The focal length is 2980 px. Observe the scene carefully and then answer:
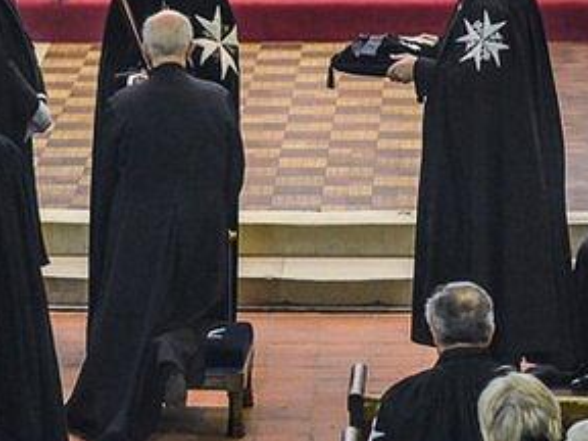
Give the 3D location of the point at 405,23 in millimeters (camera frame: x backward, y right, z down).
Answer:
(-17274, 645, -1142)

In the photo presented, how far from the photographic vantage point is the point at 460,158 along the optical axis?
11248mm

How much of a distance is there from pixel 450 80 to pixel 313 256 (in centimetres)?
248

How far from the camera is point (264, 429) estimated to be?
11.5 meters

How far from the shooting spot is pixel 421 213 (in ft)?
37.3

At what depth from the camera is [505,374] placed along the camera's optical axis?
8.51 m

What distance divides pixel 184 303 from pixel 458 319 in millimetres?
2381

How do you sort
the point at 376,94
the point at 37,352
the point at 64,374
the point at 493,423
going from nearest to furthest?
1. the point at 493,423
2. the point at 37,352
3. the point at 64,374
4. the point at 376,94

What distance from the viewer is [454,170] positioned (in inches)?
444

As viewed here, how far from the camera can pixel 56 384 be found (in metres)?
9.88

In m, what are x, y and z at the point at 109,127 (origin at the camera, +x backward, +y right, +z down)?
(-11.11, -0.69, -0.35)

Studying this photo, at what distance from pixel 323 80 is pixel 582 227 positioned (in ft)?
11.1

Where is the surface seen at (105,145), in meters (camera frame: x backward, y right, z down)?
(-11.17, -0.71, -0.28)

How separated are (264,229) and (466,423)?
14.8 feet

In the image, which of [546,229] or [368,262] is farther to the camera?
[368,262]

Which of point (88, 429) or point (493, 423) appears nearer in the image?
point (493, 423)

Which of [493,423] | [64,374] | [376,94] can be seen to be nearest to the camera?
[493,423]

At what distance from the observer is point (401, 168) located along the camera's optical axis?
47.5ft

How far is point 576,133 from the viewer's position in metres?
15.1

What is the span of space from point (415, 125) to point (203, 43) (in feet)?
12.0

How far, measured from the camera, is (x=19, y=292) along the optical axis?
9.73 m

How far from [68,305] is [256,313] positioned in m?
0.84

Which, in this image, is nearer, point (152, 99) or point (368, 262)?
point (152, 99)
